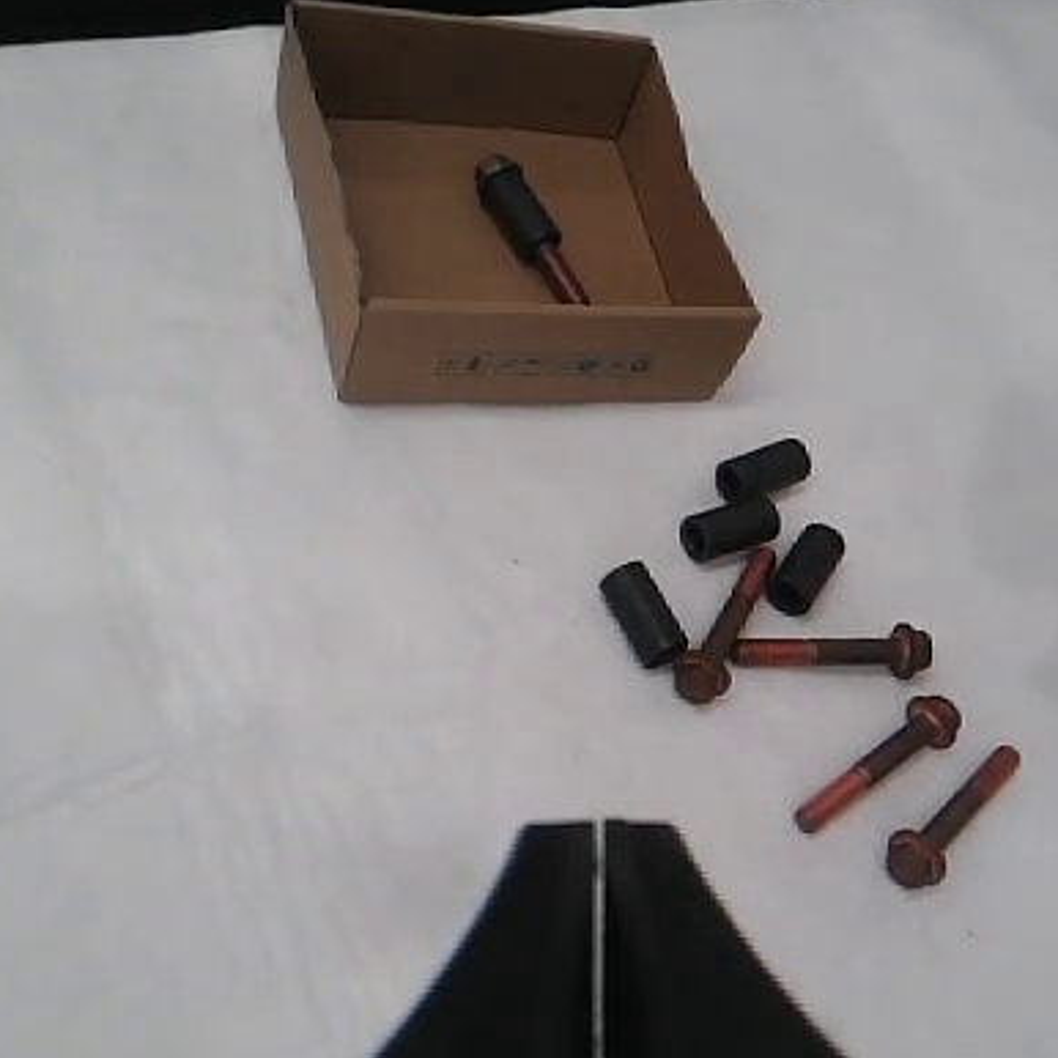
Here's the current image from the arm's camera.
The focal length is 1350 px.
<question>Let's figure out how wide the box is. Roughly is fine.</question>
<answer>15 centimetres.</answer>
